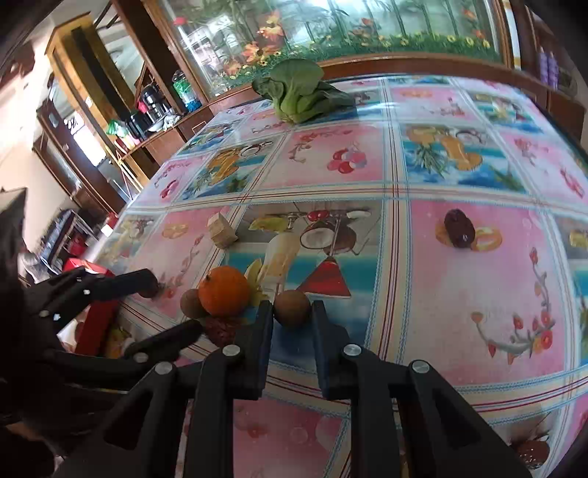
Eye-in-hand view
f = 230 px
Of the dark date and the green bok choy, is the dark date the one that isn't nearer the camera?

no

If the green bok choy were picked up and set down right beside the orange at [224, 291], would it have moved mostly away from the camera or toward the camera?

toward the camera

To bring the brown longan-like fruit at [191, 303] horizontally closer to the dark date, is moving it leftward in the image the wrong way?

yes

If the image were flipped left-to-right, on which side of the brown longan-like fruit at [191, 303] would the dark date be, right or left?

left

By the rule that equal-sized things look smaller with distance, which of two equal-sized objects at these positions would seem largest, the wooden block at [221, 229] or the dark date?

the dark date

